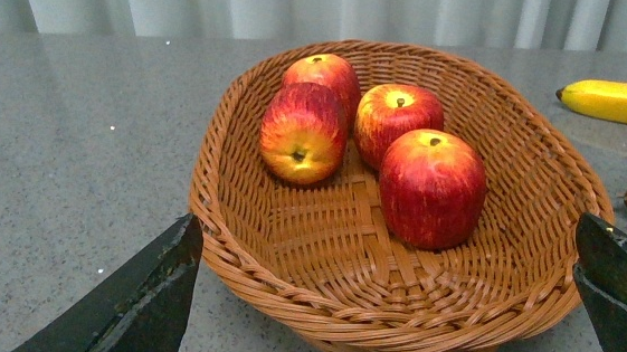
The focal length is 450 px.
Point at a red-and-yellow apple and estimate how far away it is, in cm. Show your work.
Pixel: (433, 173)
Edge pixels: (433, 130), (433, 248)
Size in the image = 248 - 130 = 118 px
True size ≈ 7.4 cm
Distance = focal length × true size / size in the image = 450 × 7.4 / 118 = 28.2 cm
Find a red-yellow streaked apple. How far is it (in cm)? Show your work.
Pixel: (392, 110)
Edge pixels: (355, 141), (433, 92)
Size in the image = √((433 - 355)² + (141 - 92)²) = 92 px
True size ≈ 7.0 cm
Distance = focal length × true size / size in the image = 450 × 7.0 / 92 = 34.2 cm
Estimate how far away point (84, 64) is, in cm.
57.9
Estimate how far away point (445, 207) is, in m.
0.26
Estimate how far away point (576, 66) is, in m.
0.60
